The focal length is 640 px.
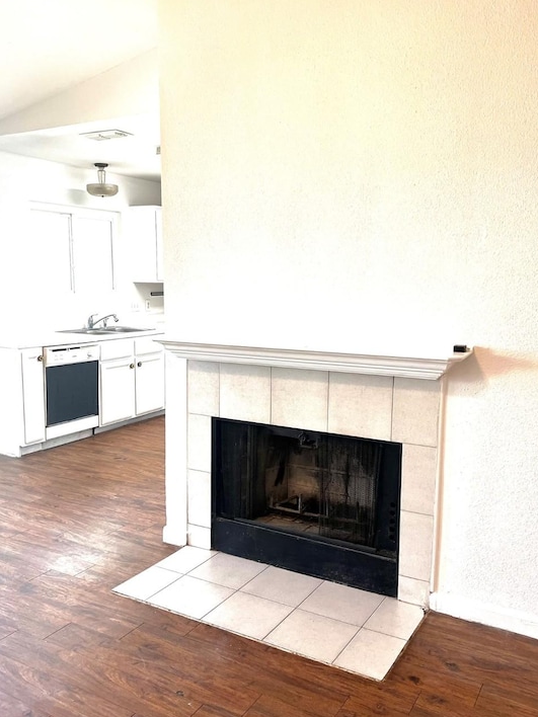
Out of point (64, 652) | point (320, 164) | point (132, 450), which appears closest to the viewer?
point (64, 652)

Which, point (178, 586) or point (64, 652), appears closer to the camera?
point (64, 652)

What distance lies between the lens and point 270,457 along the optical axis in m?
3.10

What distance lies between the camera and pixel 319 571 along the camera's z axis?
112 inches

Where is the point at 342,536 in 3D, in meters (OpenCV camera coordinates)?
(0.33, 0.79, 2.85)

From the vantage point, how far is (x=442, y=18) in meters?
2.37

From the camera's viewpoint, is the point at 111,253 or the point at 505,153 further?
the point at 111,253

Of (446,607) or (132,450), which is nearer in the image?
(446,607)

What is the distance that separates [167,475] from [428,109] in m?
2.03

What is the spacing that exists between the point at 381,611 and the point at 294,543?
0.51 meters

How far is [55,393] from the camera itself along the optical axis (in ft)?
15.7

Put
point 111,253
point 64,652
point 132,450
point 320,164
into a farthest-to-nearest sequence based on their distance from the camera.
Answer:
1. point 111,253
2. point 132,450
3. point 320,164
4. point 64,652

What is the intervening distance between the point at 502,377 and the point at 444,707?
115 cm

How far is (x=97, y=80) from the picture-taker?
13.0 feet

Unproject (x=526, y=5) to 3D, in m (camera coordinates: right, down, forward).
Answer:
(0.87, -1.19, 2.24)

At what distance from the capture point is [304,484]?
10.0 feet

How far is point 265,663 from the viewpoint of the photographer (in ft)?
7.23

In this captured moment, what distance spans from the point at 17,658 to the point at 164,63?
101 inches

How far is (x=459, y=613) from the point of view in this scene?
2.54m

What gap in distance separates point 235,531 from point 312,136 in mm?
1813

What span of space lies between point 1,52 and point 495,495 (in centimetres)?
339

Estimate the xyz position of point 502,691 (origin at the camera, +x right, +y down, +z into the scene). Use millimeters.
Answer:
(762, 1089, 2079)

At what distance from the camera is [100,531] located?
334 centimetres
